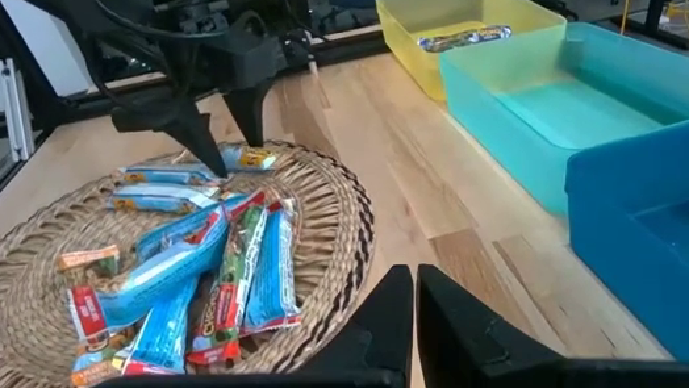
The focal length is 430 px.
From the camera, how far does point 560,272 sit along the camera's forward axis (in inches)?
11.72

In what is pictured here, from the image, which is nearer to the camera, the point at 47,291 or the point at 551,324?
the point at 551,324

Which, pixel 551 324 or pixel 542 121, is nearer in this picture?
pixel 551 324

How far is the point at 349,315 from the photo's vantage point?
0.979 feet

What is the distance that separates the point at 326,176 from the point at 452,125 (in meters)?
0.169

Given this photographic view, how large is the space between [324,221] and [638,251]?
24.0 centimetres

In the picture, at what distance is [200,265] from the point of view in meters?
0.315

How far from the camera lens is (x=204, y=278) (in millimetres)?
327

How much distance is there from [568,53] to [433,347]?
21.20 inches

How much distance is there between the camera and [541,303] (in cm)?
28.0

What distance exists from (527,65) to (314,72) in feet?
1.068

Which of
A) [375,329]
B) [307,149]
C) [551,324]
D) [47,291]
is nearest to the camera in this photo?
[375,329]

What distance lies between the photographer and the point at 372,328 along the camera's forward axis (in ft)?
0.229

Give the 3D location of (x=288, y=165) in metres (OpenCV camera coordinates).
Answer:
(-0.059, -0.031, 0.464)

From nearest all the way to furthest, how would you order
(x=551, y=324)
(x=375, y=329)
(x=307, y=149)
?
(x=375, y=329) < (x=551, y=324) < (x=307, y=149)

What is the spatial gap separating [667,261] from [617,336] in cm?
6.8

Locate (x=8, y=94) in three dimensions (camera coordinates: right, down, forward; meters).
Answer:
(-0.431, -0.128, 0.564)

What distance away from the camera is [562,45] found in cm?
50.8

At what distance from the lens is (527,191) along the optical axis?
37.7 centimetres

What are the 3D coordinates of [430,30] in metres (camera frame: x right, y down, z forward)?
(0.141, -0.265, 0.700)

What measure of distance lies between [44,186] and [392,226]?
1.433 ft

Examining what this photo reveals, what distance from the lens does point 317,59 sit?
0.705 metres

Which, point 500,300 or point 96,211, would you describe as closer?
point 500,300
